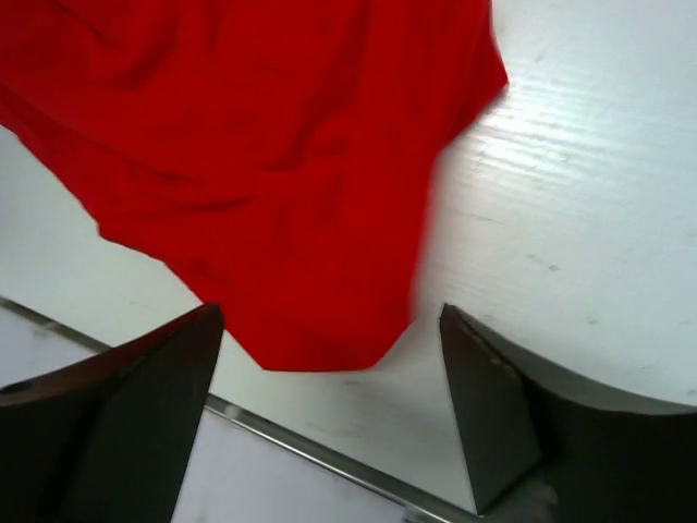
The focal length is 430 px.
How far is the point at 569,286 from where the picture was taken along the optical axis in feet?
0.687

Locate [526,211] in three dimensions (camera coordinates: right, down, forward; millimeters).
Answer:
(89, -28, 212)

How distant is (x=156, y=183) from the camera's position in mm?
265

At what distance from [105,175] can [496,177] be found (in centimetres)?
24.2

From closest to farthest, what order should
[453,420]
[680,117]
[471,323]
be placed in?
1. [471,323]
2. [680,117]
3. [453,420]

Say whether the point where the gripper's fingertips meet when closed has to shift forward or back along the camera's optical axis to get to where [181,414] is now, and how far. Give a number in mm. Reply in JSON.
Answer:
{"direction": "back", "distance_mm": 34}

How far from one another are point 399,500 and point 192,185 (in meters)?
0.222

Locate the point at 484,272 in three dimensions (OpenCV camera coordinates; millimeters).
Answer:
(70, 3, 220)

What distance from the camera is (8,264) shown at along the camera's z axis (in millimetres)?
319

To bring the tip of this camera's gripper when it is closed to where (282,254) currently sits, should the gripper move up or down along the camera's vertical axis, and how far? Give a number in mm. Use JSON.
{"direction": "up", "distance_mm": 24}

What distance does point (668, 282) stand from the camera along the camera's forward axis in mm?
197

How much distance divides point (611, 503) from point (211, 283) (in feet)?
0.771

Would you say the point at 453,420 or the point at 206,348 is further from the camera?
the point at 453,420

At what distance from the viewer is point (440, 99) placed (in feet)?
0.677

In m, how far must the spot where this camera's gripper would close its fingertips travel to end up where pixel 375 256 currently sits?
0.073

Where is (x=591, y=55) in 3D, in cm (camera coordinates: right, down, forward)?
(11.4, -10.0, 19.7)

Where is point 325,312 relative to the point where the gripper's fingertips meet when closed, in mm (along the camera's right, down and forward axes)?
(-6, 7, 78)

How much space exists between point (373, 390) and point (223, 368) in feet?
0.321

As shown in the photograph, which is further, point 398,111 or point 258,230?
point 258,230

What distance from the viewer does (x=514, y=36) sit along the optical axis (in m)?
0.205

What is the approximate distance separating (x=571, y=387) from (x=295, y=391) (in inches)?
7.91

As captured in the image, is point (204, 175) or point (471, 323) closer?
point (471, 323)

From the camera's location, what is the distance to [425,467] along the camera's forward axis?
0.239m

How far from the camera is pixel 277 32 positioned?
0.232m

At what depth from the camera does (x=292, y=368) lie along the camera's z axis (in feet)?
0.823

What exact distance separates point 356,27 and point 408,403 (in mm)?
203

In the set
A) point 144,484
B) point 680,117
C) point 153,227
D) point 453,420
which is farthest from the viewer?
point 153,227
